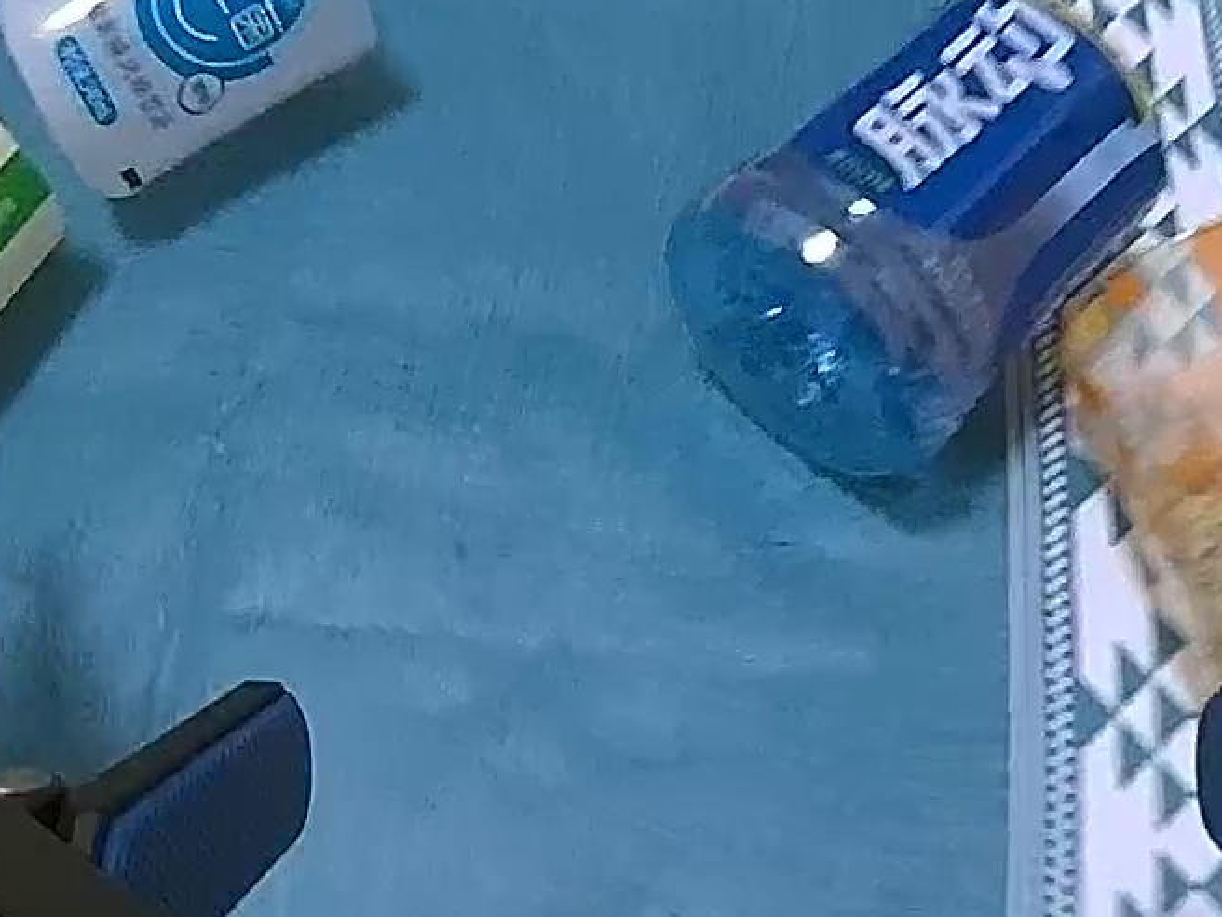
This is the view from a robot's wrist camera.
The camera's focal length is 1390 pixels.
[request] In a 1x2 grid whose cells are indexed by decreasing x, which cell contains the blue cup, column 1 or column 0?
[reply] column 0
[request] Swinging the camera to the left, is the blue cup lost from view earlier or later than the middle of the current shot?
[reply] earlier
